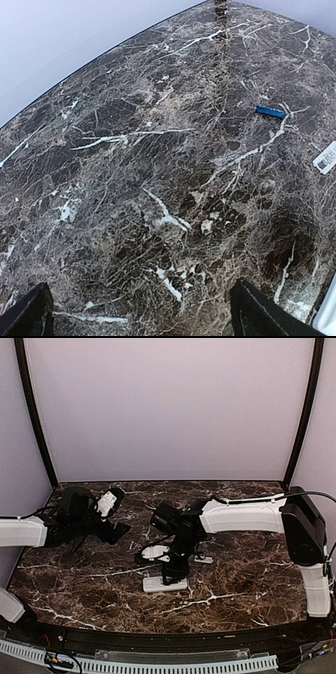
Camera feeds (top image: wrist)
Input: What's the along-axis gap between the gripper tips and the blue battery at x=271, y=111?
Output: It's 0.244 metres.
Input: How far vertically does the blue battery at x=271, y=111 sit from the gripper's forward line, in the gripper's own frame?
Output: Nudge it 0.040 metres up.
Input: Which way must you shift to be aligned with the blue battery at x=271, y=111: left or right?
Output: From what I can see, right.
